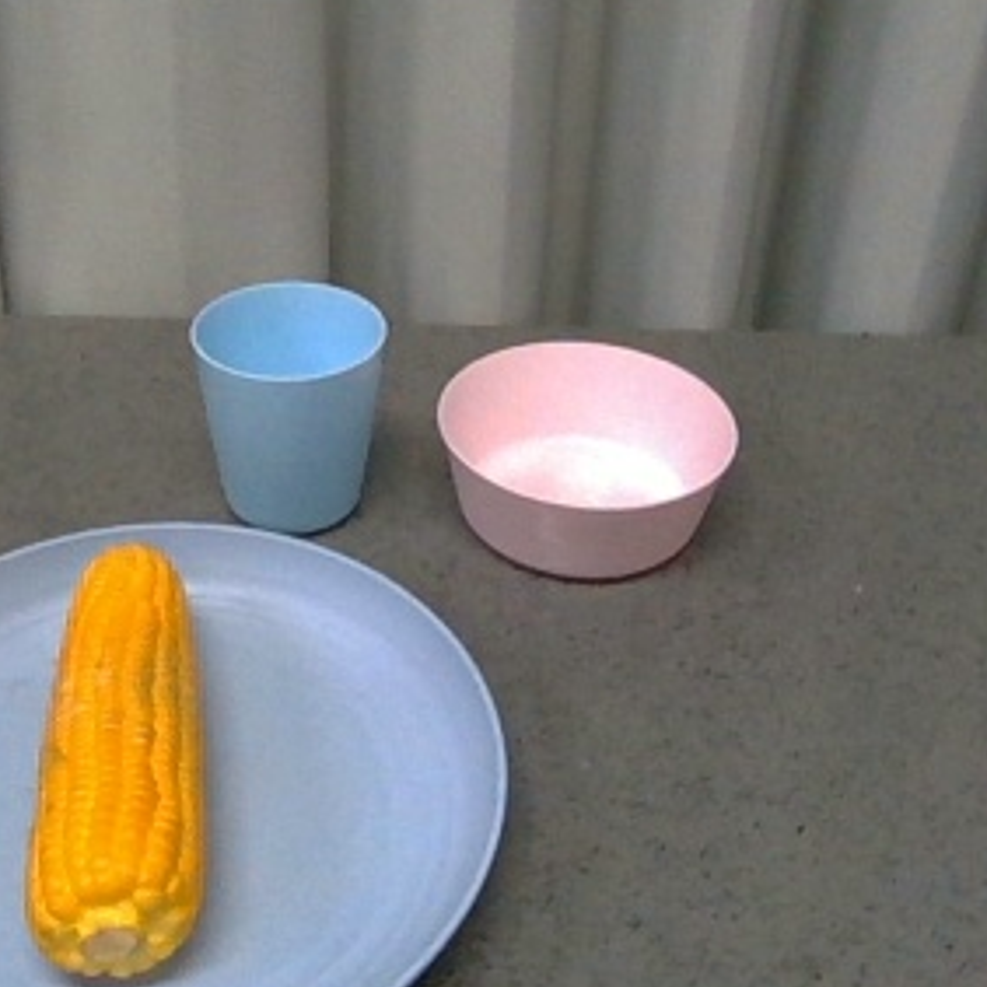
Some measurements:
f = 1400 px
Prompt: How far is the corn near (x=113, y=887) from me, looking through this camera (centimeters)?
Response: Its depth is about 36.9 cm.

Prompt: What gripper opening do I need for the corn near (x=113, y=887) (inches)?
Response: I'd put it at 1.8 in.

